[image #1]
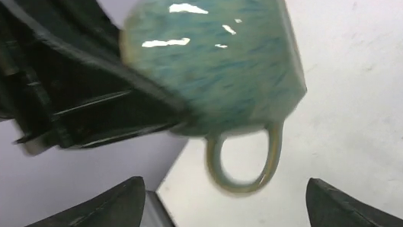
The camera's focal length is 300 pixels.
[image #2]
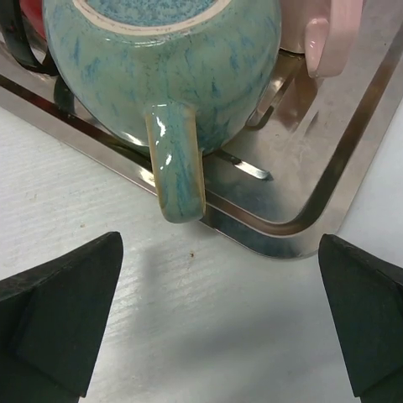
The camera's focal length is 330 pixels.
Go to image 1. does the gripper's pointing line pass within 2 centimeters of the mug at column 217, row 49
no

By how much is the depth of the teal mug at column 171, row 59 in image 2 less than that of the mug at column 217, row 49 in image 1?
3.0 centimeters

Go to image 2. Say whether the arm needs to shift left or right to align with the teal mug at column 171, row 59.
left

